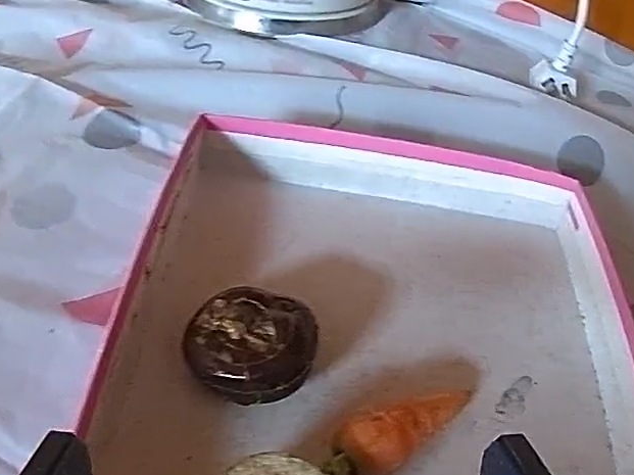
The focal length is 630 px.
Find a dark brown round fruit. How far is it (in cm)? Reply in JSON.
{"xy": [246, 344], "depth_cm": 19.6}
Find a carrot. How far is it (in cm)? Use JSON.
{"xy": [377, 441], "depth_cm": 17.8}
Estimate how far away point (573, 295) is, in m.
0.26
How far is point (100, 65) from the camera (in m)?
0.35
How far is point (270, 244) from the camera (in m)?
0.26
